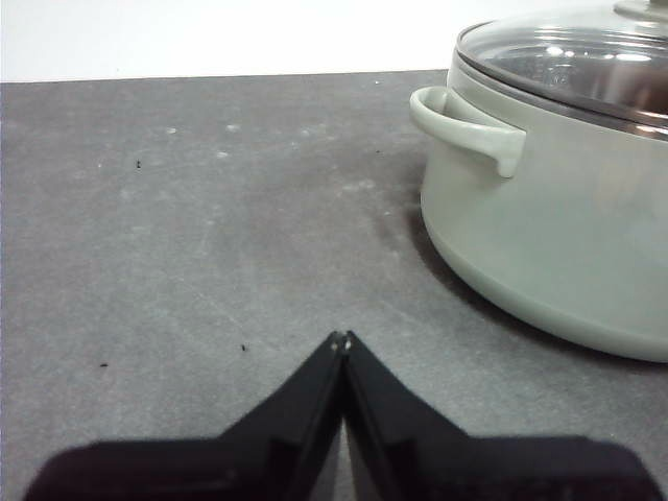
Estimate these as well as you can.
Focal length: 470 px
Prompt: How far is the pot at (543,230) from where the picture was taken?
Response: Approximately 23.6 centimeters.

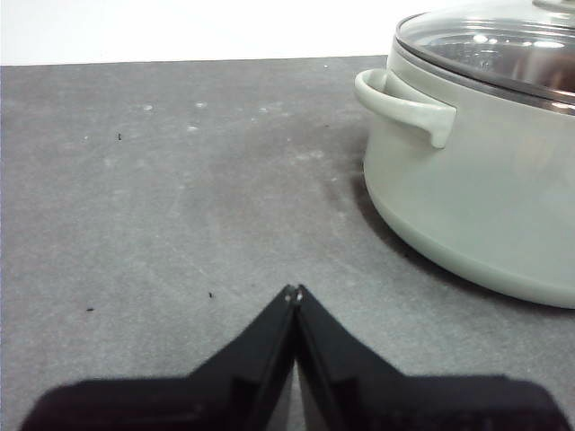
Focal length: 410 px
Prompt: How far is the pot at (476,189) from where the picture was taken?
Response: Approximately 23.1 centimeters.

